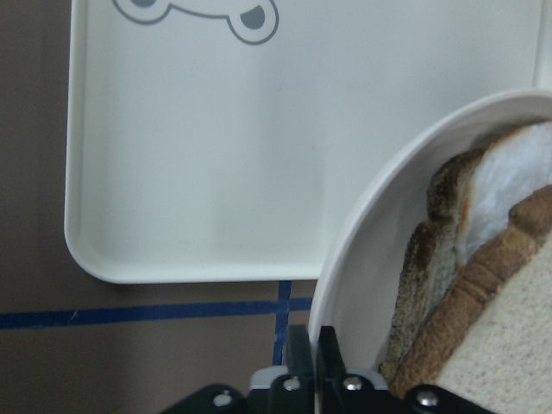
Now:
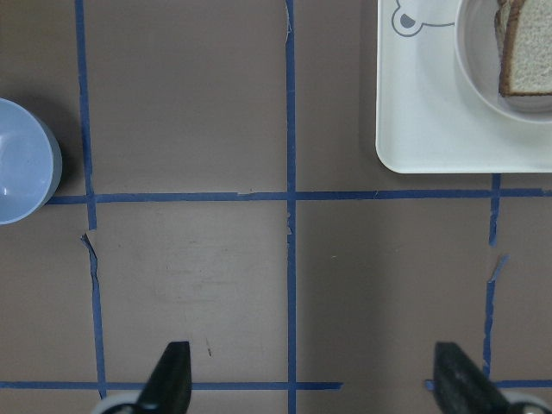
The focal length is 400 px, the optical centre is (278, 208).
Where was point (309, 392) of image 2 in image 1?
out of view
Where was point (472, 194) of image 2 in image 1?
[247, 310]
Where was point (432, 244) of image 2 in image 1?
[179, 396]
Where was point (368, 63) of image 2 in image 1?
[59, 65]
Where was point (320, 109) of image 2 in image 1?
out of view
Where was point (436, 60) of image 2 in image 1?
[195, 81]
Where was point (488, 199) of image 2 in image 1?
[272, 316]
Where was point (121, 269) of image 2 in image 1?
out of view
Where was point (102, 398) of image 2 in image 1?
out of view
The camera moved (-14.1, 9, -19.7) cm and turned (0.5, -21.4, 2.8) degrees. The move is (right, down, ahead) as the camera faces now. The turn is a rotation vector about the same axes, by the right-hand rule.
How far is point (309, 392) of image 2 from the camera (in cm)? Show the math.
Match in image 1: out of view, so can't triangulate
Depth ≈ 50.2 cm
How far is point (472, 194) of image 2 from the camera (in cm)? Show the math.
Match in image 1: (247, 310)
Lens distortion: small
With the camera's turn undone = (247, 310) rotated by (-0.5, 21.4, -2.8) degrees = (406, 316)
Shift in y = 316 - 194 = 122 px
Pixels from centre = 316 - 208 = 108 px
Depth = (focal length · move down - pixels from centre · move ahead) / shift = (400 · 9 - 108 · (-19.7)) / 122 = (3600 - (-2127.6)) / 122 = 5727.6 / 122 = 46.9 cm
